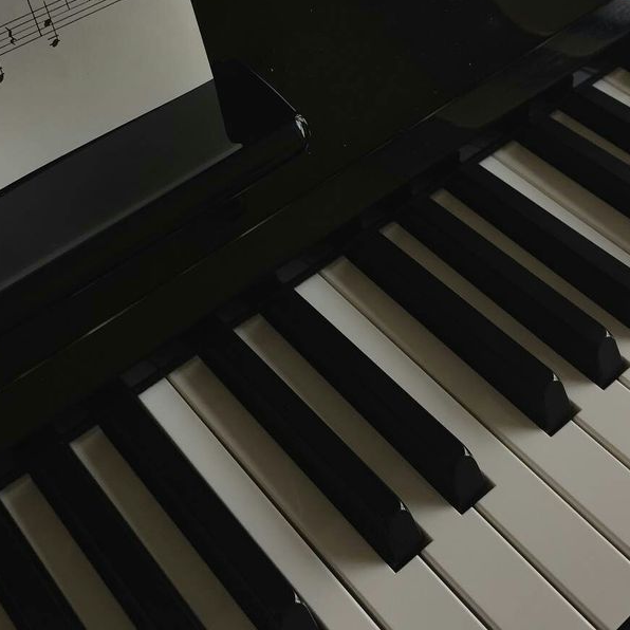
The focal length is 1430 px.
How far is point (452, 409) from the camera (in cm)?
44.0
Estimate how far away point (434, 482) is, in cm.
42.4
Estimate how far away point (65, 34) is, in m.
0.38
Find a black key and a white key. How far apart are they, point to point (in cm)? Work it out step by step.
Black key: at (315, 448), depth ≈ 42.7 cm
White key: at (425, 507), depth ≈ 42.1 cm
Offset across the image ≈ 3.6 cm
Depth offset = 42.7 - 42.1 = 0.6 cm
Distance = √(offset across the image² + depth offset²) = √(3.6² + 0.6²) = 3.6 cm
